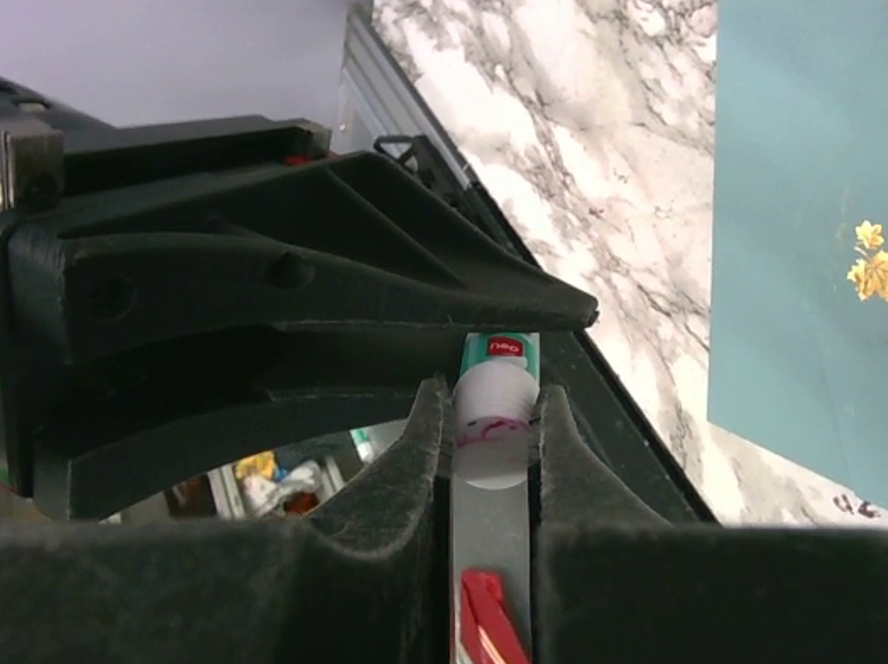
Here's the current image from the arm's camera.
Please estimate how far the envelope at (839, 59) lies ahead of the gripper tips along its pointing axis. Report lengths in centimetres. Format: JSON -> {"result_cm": 16.4}
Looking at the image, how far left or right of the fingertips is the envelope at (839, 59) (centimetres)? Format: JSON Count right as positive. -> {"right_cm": 12.9}
